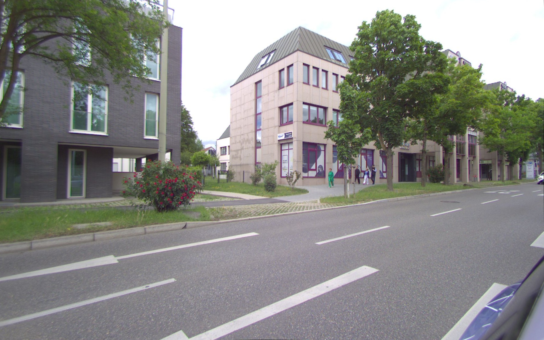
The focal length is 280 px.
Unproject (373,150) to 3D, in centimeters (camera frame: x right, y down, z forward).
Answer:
(1130, -168, 3021)

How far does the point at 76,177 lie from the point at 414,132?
25.0 m

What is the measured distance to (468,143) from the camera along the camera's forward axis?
3608cm

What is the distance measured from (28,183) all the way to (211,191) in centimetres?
1110

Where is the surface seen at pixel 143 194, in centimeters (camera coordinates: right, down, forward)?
(-368, 78, 826)

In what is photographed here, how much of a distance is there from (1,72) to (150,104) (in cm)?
1081

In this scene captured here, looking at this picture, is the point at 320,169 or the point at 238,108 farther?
the point at 238,108

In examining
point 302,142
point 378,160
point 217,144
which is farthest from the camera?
point 217,144

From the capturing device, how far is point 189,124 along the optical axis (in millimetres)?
62615

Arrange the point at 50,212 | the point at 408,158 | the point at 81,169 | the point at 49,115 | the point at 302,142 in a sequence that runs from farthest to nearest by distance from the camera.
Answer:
the point at 408,158 > the point at 302,142 > the point at 81,169 > the point at 49,115 > the point at 50,212

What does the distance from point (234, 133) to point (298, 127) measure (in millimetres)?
11020

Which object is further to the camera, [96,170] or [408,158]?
[408,158]

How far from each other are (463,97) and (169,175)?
73.9ft

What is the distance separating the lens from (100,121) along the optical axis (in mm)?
15430

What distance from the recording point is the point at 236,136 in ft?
105

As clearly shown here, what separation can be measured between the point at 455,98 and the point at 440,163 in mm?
11930

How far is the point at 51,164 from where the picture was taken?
1394 centimetres

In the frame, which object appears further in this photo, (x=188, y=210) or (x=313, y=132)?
(x=313, y=132)

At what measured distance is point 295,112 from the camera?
23.7m

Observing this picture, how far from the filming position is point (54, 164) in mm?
14008

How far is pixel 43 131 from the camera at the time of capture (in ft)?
45.3

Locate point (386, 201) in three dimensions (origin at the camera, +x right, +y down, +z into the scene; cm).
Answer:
(556, 160, 1330)

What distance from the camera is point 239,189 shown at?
21144mm
